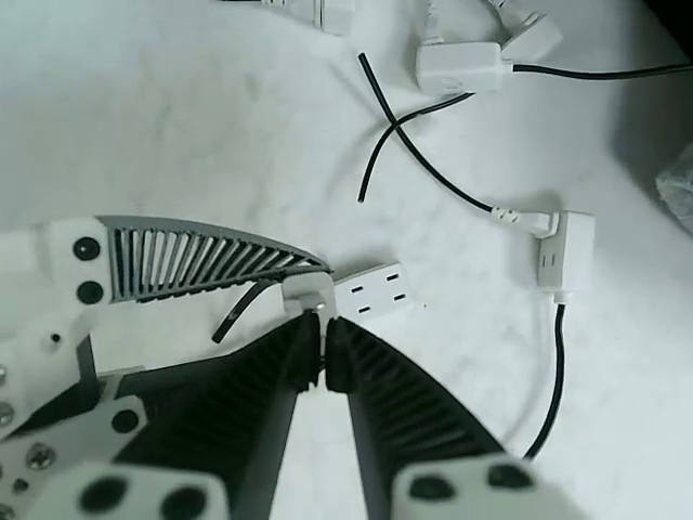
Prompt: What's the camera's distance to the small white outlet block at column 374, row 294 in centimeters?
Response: 29.1

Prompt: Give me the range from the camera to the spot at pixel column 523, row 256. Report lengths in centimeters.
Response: 31.4

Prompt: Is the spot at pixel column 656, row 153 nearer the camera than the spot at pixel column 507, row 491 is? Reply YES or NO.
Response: NO.

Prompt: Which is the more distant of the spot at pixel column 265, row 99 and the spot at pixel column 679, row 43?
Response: spot at pixel column 679, row 43

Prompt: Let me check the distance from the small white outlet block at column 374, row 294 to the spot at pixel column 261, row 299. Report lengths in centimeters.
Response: 6.7

